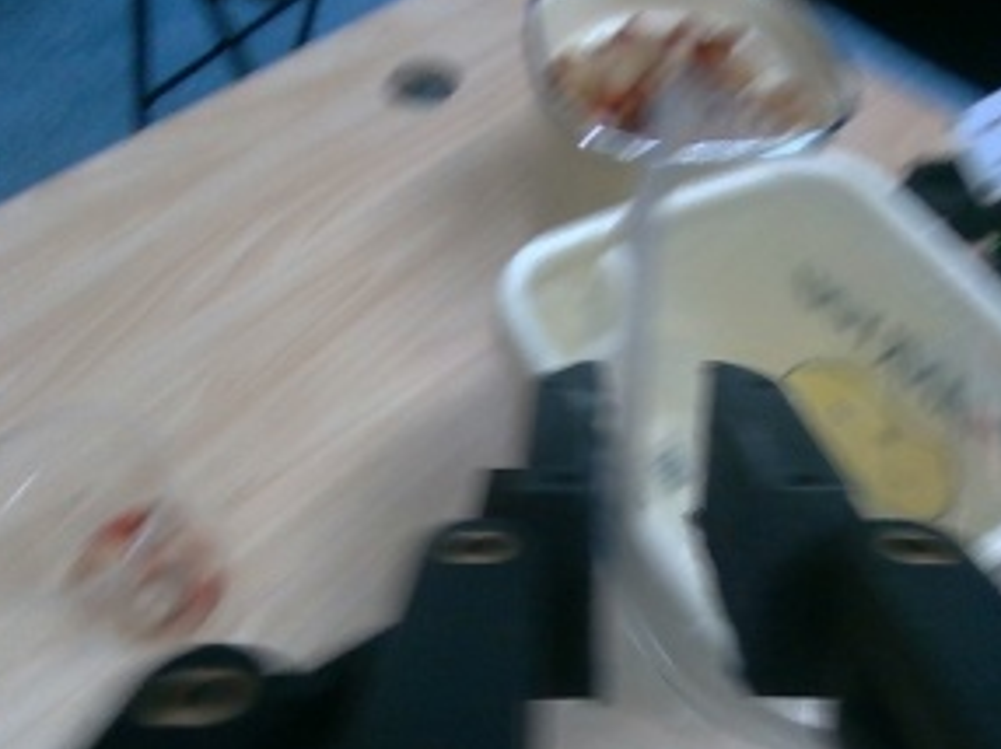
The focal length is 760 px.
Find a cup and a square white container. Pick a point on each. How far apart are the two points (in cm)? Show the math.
Cup: at (68, 526), depth: about 34.1 cm
Square white container: at (813, 271), depth: about 32.0 cm
Gap in the image plane: about 34.9 cm
Depth gap = 34.1 - 32.0 = 2.1 cm
Total distance = sqrt(gap in the image plane^2 + depth gap^2) = sqrt(34.9^2 + 2.1^2) = 35.0 cm
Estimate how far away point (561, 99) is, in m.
0.33
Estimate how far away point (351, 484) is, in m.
0.36
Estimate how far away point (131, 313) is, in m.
0.41
